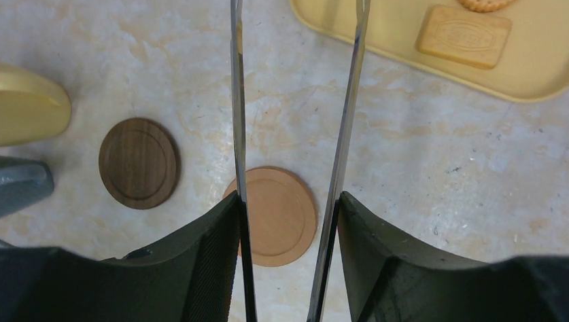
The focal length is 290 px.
- the point at column 520, row 211 compared to the point at column 184, row 210, nearer: The point at column 520, row 211.
- distance from the point at column 111, row 242 to the point at column 208, row 202: 123 millimetres.
- measured distance the point at column 361, row 251 to the point at column 184, row 210: 227 millimetres.
- the point at column 198, row 130 or the point at column 361, row 251 in front: The point at column 361, row 251.
- the point at column 111, row 242 range from camera: 311 millimetres.
